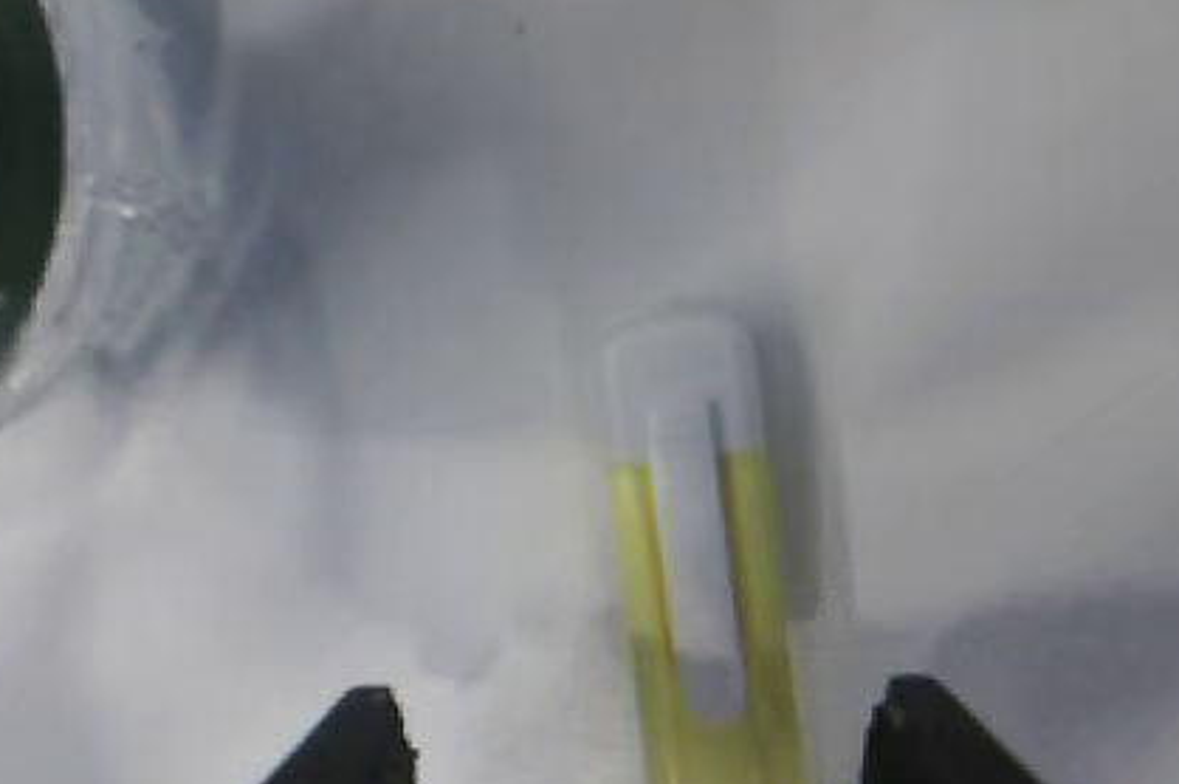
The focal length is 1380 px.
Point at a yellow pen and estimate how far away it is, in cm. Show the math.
Location: (695, 478)
Edges: (646, 753), (800, 734)
Apparent size = sqrt((800 - 646)**2 + (753 - 734)**2) = 155 px
Actual size ~ 1.5 cm
Depth = focal length * actual size / apparent size = 1380 * 1.5 / 155 = 13.4 cm
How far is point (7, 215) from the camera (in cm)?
9.9
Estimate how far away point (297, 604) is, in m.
0.14
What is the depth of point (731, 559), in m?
0.13
